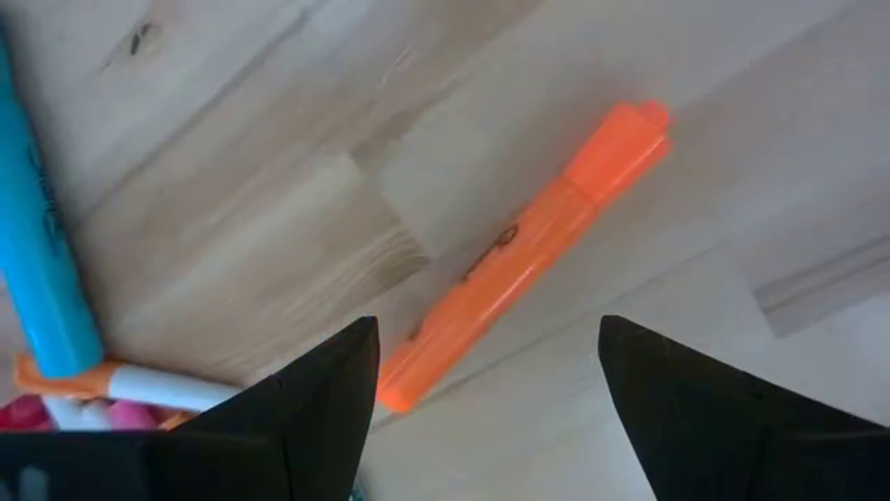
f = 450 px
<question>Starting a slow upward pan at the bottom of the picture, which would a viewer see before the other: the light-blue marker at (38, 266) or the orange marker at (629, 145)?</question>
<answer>The light-blue marker</answer>
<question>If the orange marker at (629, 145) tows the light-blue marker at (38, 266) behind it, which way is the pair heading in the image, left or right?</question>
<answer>Right</answer>
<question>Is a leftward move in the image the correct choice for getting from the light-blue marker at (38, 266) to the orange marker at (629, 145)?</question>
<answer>No</answer>
